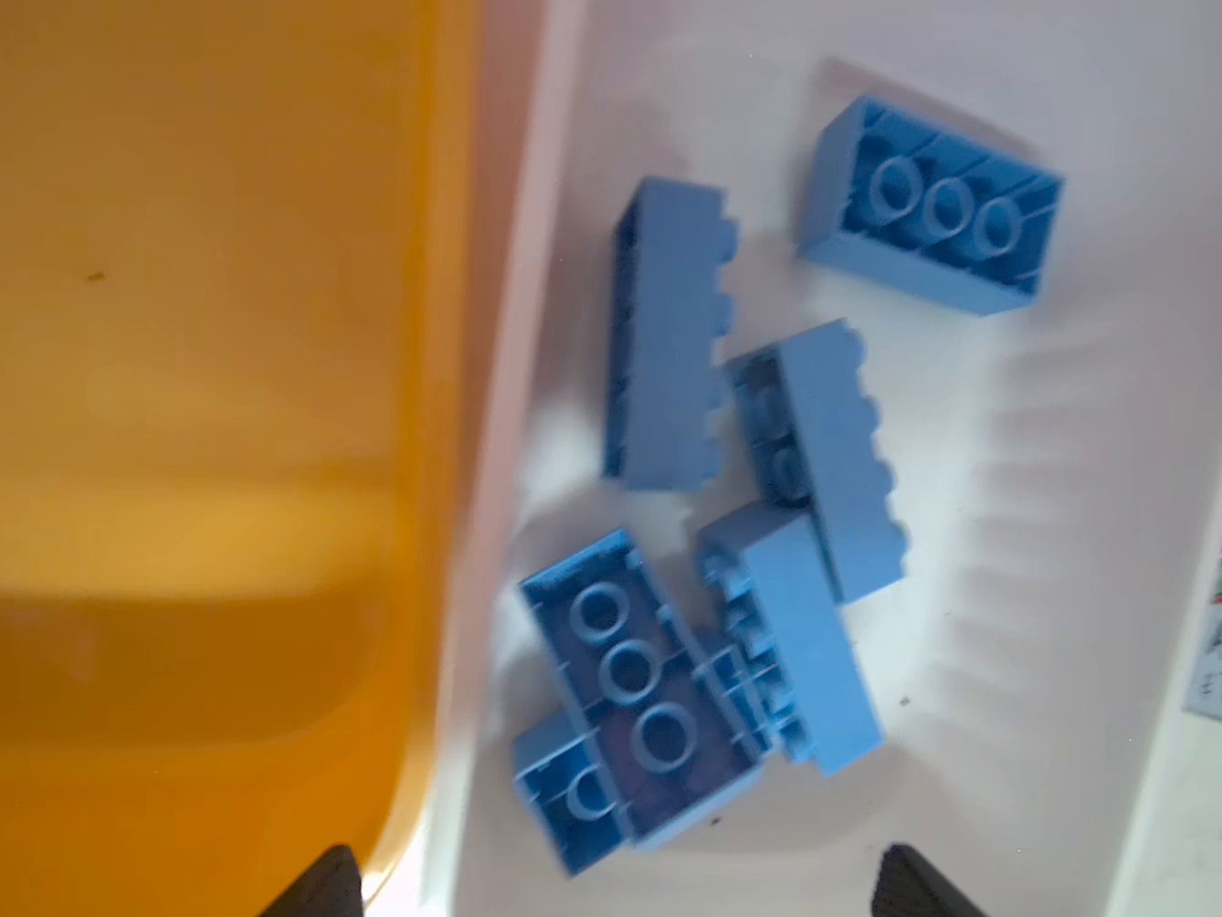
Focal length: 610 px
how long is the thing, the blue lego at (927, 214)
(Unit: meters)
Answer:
Roughly 0.067 meters.
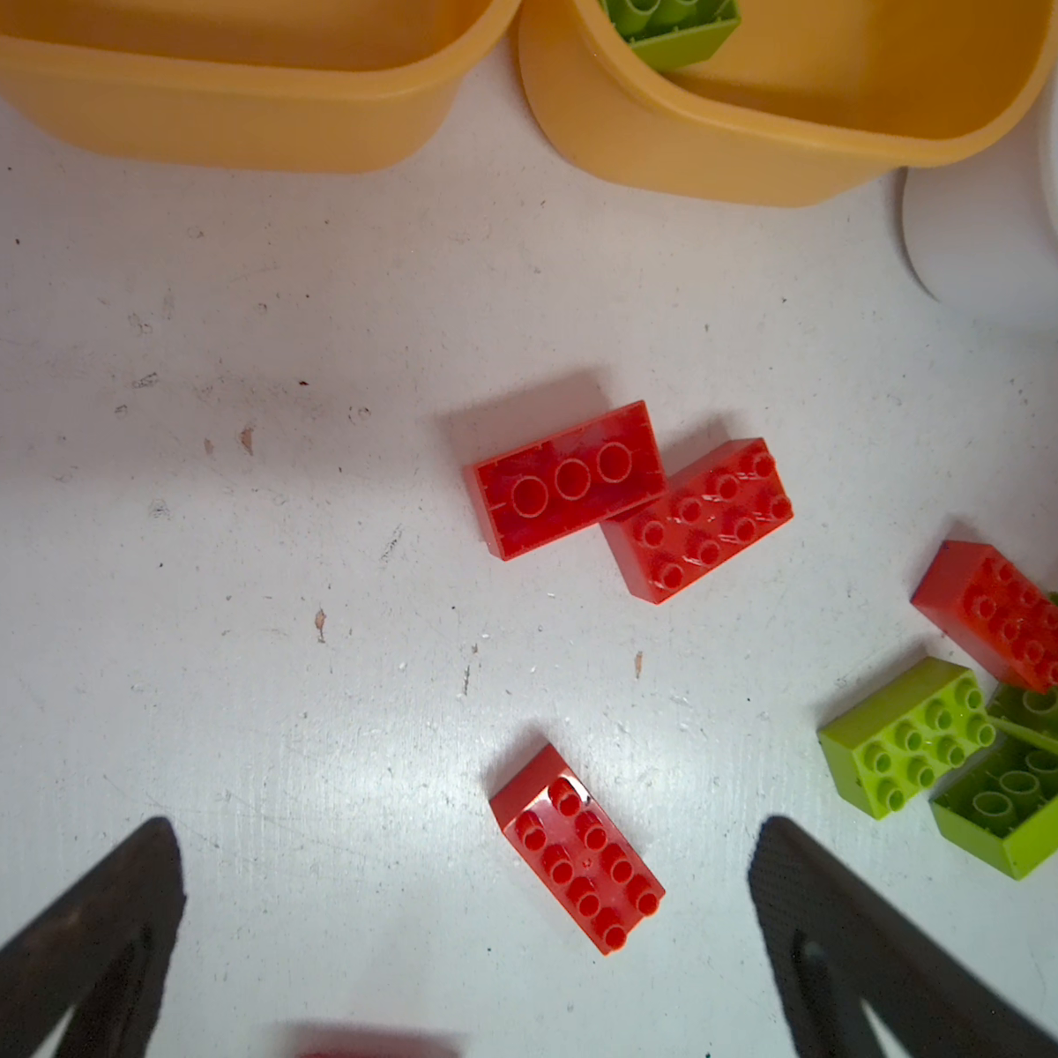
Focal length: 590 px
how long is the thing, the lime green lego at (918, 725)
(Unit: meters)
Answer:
Roughly 0.069 meters.
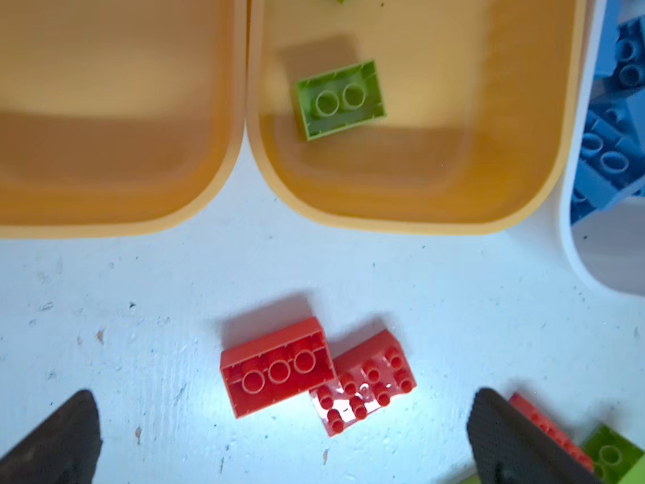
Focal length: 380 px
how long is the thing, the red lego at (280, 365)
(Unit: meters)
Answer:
Roughly 0.064 meters.
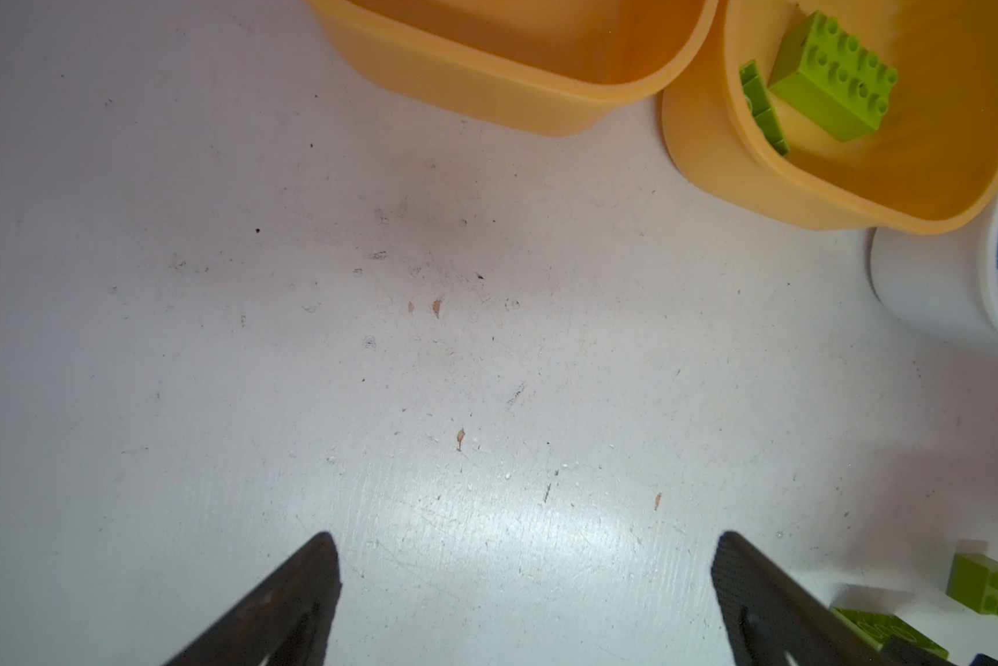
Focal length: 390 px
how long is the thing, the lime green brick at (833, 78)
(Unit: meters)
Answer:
Roughly 0.070 meters.
